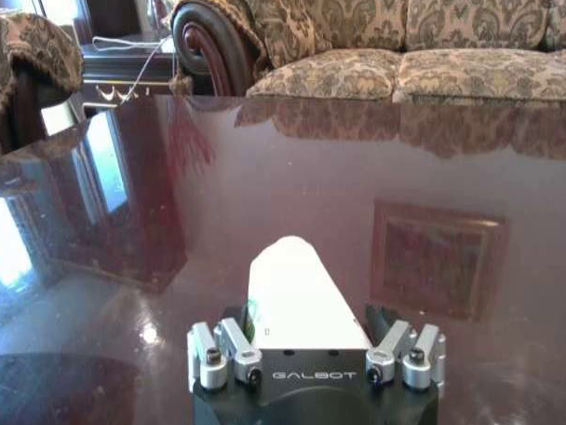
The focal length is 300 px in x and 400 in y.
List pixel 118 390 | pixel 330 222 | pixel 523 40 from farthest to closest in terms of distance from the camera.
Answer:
1. pixel 523 40
2. pixel 330 222
3. pixel 118 390

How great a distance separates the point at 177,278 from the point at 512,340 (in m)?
0.264

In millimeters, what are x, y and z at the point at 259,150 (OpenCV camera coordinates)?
(-37, -74, 485)

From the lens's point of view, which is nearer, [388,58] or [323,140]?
[323,140]

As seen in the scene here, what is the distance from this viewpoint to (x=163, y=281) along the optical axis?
0.272 m

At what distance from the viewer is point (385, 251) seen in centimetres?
27.9

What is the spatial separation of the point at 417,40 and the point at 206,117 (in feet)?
3.851

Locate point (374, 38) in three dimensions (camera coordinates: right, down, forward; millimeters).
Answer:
(441, -625, 1442)

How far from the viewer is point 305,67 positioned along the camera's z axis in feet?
3.746

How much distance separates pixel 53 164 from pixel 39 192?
8.9 centimetres

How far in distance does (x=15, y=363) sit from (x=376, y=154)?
424 millimetres

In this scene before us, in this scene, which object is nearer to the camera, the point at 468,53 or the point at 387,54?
the point at 468,53

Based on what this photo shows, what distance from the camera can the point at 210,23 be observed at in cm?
114.5

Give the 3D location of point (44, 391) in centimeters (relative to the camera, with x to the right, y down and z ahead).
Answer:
(-15.6, 8.8, 19.8)

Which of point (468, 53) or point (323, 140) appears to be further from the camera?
point (468, 53)

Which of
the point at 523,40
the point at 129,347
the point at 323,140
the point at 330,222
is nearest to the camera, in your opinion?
the point at 129,347

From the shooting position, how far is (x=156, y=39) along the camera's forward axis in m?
1.640

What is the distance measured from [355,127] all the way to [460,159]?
177 millimetres

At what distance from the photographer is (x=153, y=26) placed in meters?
2.057

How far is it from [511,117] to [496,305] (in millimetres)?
408

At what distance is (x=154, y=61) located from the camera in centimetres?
137.9

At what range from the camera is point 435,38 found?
135.3cm

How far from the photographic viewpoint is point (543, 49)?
1232mm
